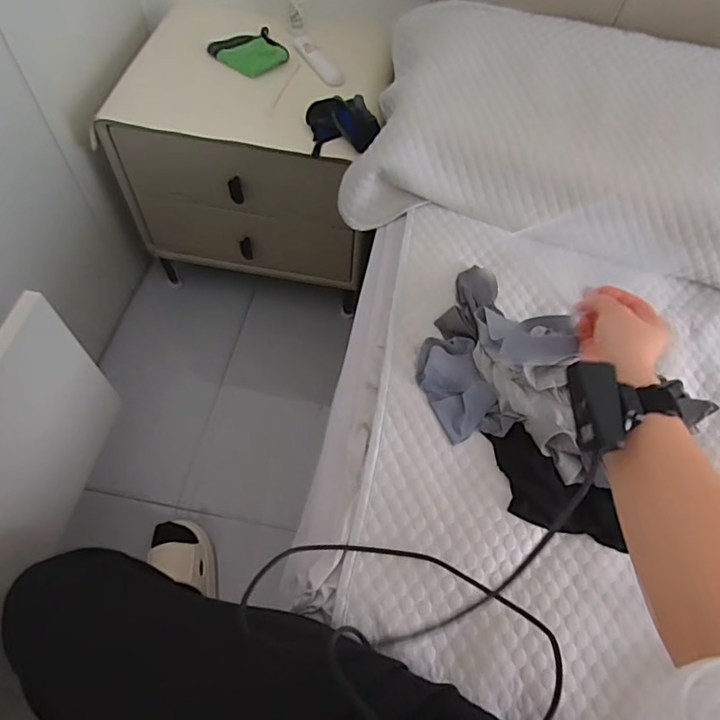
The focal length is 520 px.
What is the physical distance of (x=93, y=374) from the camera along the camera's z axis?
0.671 m

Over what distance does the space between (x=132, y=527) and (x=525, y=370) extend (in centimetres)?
77.7

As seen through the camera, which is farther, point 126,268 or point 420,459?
point 126,268

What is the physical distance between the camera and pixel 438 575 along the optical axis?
51.3 cm

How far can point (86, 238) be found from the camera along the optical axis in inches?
39.60

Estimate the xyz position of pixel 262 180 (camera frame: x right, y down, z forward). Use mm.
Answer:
(-175, -322, 930)

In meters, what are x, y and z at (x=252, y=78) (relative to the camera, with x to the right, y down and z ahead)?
(-0.193, -0.506, 0.928)

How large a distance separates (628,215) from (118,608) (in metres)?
0.772

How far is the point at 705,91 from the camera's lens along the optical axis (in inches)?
29.61

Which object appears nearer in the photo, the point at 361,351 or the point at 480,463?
the point at 480,463

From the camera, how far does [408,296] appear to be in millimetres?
666

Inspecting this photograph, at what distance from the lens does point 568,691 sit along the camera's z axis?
0.474m

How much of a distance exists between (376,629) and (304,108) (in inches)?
31.77

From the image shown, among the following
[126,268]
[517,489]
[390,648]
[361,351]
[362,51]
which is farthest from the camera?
[126,268]

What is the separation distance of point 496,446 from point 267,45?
0.861 m

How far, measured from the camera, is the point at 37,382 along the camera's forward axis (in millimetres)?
570

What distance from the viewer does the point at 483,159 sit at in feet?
2.362

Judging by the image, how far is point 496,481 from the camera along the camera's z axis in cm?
55.7

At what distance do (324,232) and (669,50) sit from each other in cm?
63.6

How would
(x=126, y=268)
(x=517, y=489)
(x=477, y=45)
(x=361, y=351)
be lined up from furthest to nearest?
(x=126, y=268) > (x=477, y=45) > (x=361, y=351) > (x=517, y=489)

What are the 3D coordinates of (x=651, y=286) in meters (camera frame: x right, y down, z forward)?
(0.406, -0.103, 0.720)

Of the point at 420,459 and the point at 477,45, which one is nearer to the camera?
the point at 420,459

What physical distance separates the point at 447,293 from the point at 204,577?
690 mm
